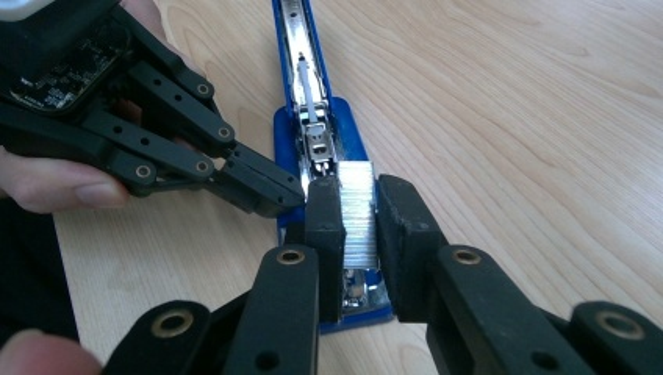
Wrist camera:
**Between the spot at pixel (282, 125) and the spot at pixel (515, 66), how far is it in centimeters?**
Approximately 16.6 centimeters.

**Is the spot at pixel (119, 82) nearer than 6 centimeters to the camera or not?**
No.

**Guess how far the spot at pixel (513, 247) is from the lens. Give it in centimeters.**
Approximately 17.0 centimeters.

**Of the two, the spot at pixel (579, 196) and the spot at pixel (246, 186), which one is farther back?**
The spot at pixel (579, 196).

